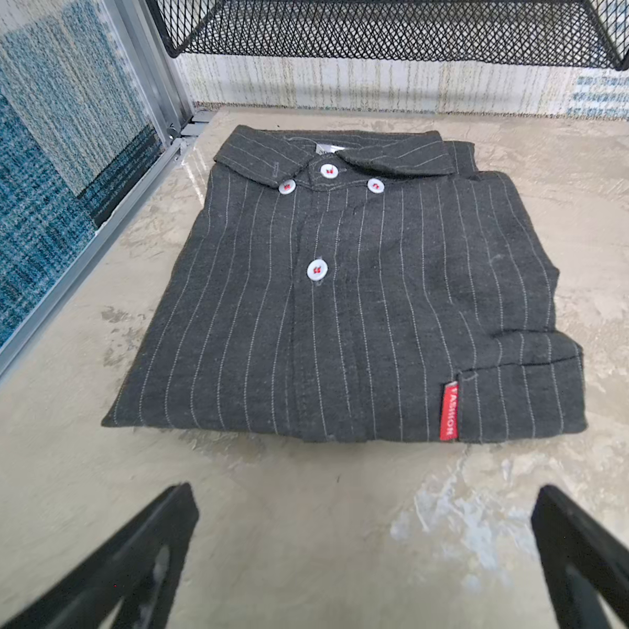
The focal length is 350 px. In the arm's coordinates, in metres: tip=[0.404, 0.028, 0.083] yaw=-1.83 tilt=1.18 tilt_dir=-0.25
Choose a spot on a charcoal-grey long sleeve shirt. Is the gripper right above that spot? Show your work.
Charcoal-grey long sleeve shirt: at (356, 304)
Where the gripper would land: (363, 551)
Error right in the picture ≈ 0.000 m
Error up in the picture ≈ 0.090 m
Picture right, in the arm's axes = (cos(yaw), sin(yaw)) = (cos(-1.83), sin(-1.83)) = (-0.256, -0.967)
Picture up, in the arm's axes = (-sin(yaw), cos(yaw)) = (0.967, -0.256)
Move = error right × picture right + error up × picture up = 0.000 × (-0.256, -0.967) + 0.090 × (0.967, -0.256) = (0.087, -0.023) m
New position = tip + move = (0.404, 0.028) + (0.087, -0.023) = (0.491, 0.005) m
Length of the move = √(0.087² + (-0.023)²) = 0.090 m
Lined up (within 0.02 m)? 0.090 ≥ 0.02, so no
